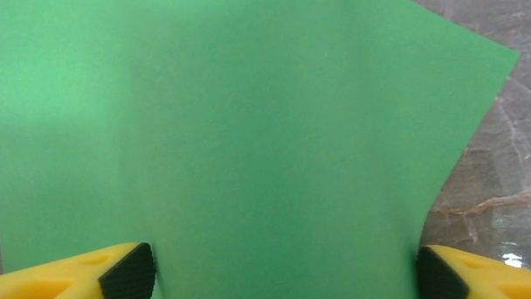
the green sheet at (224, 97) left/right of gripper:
Left.
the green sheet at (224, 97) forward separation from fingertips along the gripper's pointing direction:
21 mm.
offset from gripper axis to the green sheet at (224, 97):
17 mm to the left / 39 mm up.
